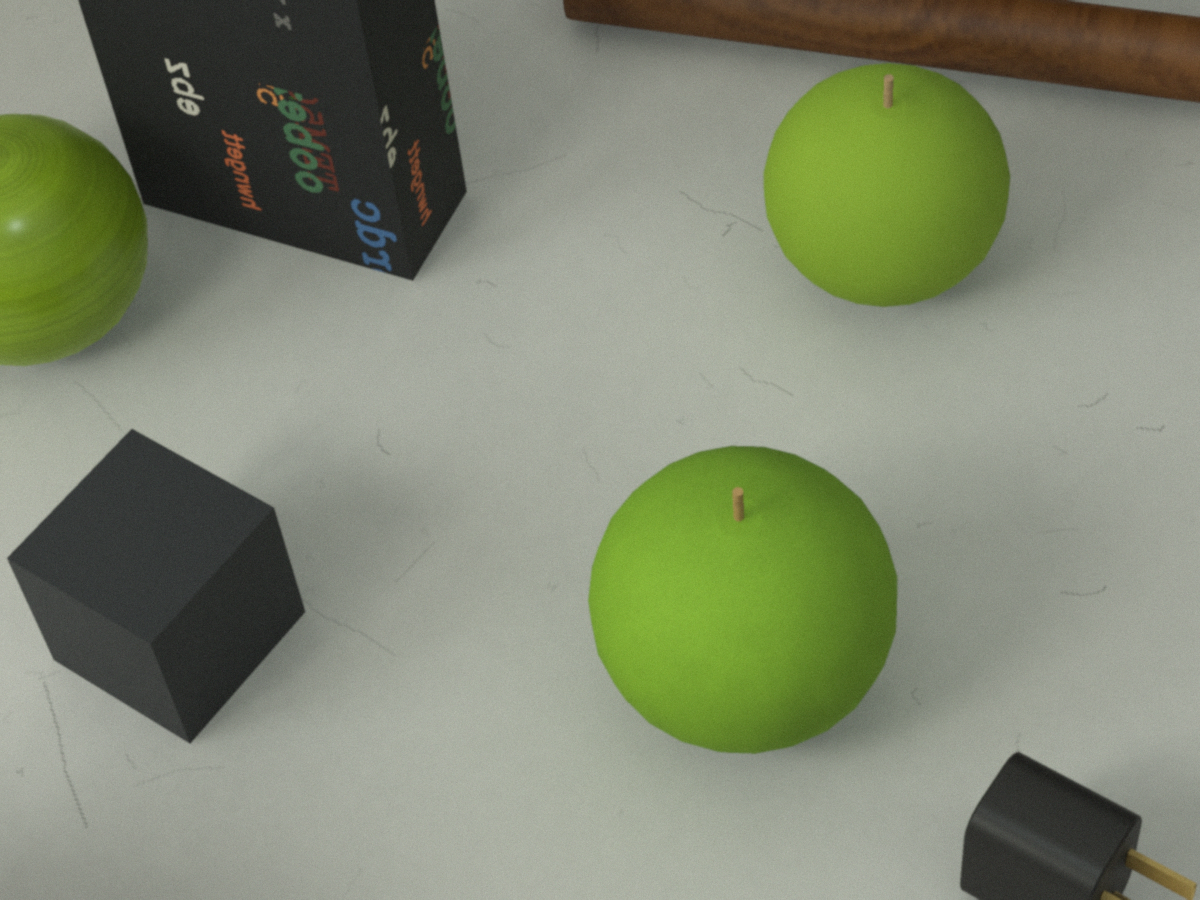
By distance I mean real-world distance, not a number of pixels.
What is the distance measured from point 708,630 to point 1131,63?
0.257m

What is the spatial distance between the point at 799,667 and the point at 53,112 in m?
0.335

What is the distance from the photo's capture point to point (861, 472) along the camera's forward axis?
2.231 ft

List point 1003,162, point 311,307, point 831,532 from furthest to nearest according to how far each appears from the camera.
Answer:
1. point 311,307
2. point 1003,162
3. point 831,532

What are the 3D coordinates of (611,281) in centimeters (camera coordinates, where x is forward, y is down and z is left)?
(72.7, -4.9, -0.3)

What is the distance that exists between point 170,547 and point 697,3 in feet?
0.833

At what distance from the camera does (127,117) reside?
2.382ft

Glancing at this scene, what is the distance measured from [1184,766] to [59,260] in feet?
1.059

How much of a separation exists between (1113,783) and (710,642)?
0.372ft

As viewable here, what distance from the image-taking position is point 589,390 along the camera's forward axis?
70.4cm

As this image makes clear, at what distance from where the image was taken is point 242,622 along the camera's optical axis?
0.639m

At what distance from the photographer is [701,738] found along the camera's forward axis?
0.600 metres

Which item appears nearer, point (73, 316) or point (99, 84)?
point (73, 316)

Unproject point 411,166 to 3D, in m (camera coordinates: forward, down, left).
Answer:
(0.707, -0.080, 0.053)

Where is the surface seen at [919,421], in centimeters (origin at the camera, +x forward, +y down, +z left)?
(68.9, -0.8, -8.7)

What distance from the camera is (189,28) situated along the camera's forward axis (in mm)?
682

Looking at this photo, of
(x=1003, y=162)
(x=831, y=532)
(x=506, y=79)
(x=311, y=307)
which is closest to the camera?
(x=831, y=532)

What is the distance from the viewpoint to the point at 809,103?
68.6cm

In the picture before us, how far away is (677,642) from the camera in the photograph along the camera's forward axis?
584 mm

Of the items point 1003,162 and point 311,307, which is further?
point 311,307

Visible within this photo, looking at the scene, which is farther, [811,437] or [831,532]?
[811,437]

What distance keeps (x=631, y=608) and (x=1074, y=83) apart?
0.254 metres

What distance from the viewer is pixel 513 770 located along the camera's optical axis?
632 millimetres
